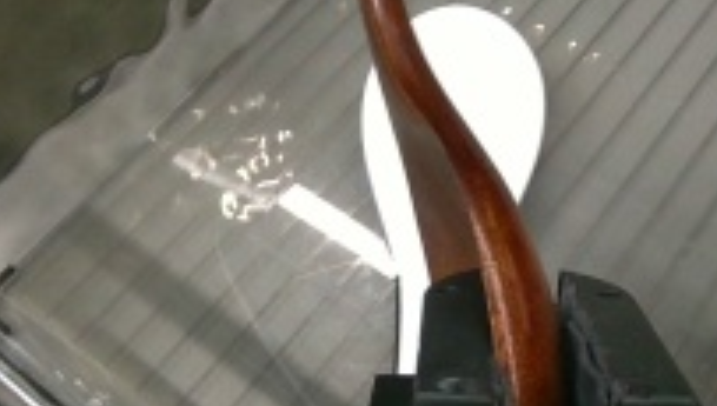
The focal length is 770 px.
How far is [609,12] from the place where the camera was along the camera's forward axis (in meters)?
0.21

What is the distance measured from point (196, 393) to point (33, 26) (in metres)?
0.09

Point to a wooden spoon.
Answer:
[439,153]

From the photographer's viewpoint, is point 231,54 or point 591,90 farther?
point 231,54

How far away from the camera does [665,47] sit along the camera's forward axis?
20.4 cm

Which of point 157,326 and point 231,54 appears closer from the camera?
point 157,326

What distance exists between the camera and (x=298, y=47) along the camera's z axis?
221mm

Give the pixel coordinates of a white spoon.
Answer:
(464, 93)

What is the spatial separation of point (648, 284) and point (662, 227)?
0.051ft

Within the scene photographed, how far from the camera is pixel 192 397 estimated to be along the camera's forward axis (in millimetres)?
174

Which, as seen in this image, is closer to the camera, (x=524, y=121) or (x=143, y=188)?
(x=524, y=121)

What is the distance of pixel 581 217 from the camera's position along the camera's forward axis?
0.18 m

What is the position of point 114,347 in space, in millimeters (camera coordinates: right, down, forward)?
(-56, 34, 183)

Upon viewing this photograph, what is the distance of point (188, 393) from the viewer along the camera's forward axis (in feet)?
0.57

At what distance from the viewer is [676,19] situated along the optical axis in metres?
0.21

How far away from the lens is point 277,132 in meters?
0.21

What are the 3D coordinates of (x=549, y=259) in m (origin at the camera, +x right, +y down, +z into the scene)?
(0.045, 0.013, 0.177)

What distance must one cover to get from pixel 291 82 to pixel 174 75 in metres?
0.03
